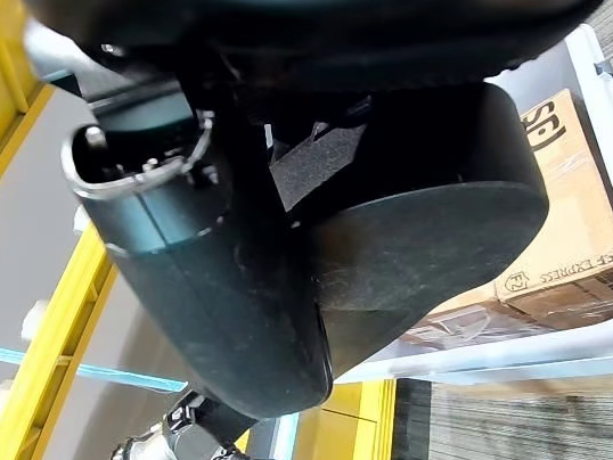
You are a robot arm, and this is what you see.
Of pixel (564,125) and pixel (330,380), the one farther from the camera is pixel (564,125).
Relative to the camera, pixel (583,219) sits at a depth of 377 mm.
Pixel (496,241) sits 85 mm from the camera.
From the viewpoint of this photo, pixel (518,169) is 76 mm away.
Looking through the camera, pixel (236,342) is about 70 mm away.
